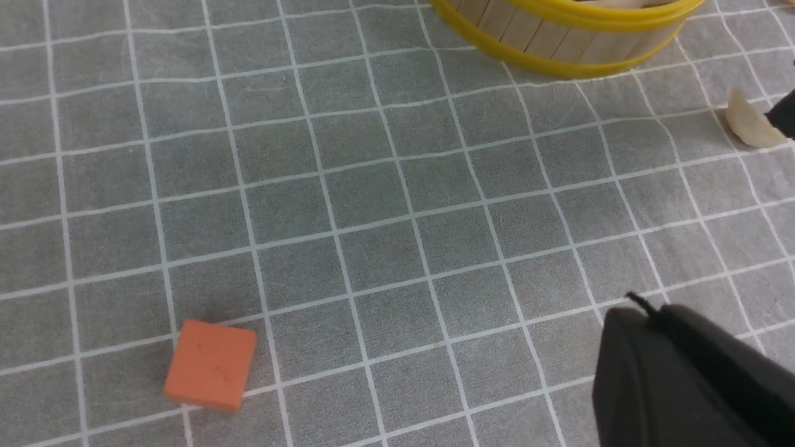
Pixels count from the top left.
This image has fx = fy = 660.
| the steamer range from camera (mm) | 411 |
| the orange block width across (mm) | 37 |
| the orange block depth from viewpoint (mm) | 317 |
